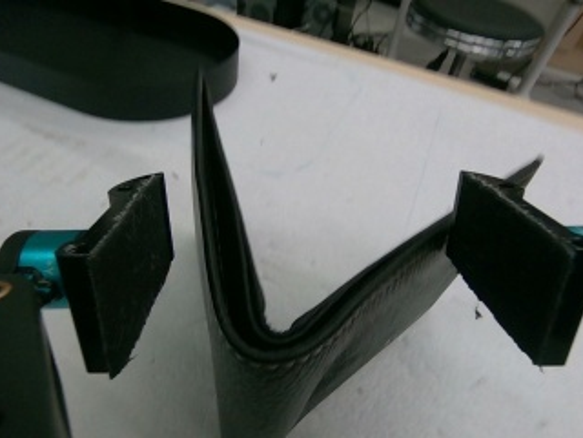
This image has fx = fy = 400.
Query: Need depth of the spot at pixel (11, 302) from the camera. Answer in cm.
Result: The depth is 6.2 cm.
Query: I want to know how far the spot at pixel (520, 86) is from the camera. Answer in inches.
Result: It's 65.4 in away.
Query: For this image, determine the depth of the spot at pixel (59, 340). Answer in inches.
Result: Approximately 6.5 in.
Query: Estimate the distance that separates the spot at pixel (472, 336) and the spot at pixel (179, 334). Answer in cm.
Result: My estimate is 13.7 cm.
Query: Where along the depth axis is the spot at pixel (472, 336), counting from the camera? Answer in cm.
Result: 19.1 cm or so.
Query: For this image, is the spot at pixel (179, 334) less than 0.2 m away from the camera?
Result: Yes.
